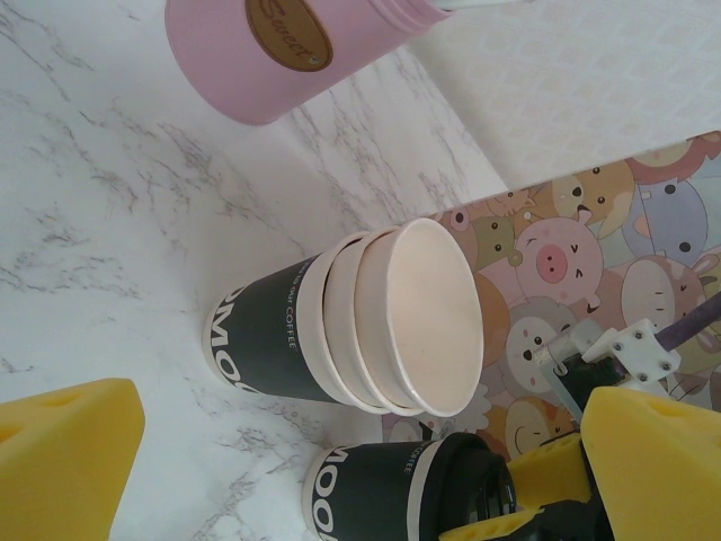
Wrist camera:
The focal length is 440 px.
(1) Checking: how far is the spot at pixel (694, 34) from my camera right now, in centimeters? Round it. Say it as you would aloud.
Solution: Fifty centimetres.
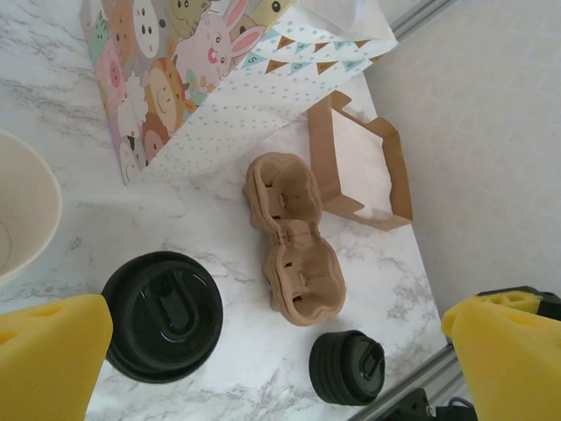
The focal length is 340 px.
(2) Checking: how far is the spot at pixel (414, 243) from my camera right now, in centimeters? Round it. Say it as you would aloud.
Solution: Seventy-three centimetres.
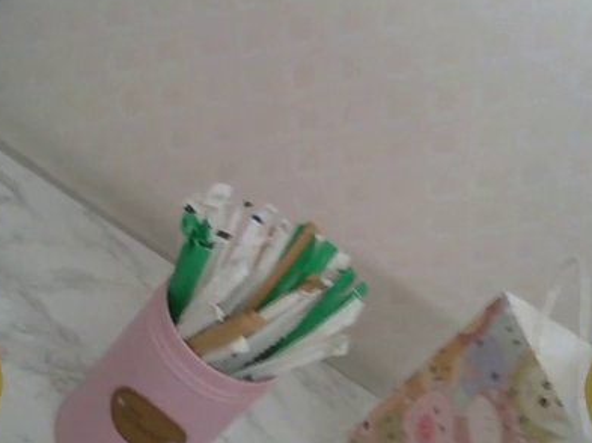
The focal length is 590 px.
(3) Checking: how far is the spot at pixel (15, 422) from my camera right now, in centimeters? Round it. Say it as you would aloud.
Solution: Forty-three centimetres.
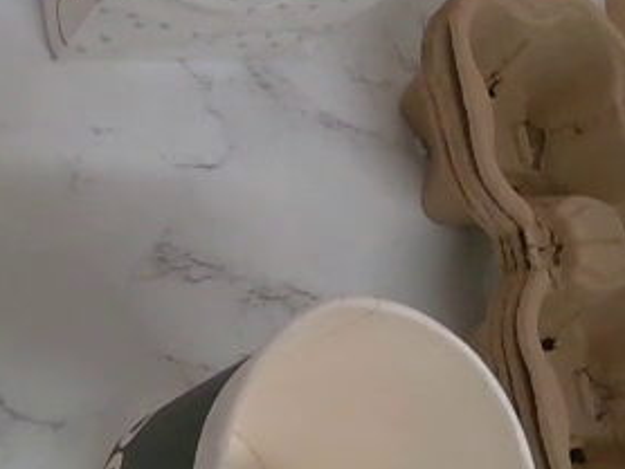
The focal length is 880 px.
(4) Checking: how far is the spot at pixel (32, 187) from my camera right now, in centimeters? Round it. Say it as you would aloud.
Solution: Twenty-eight centimetres.
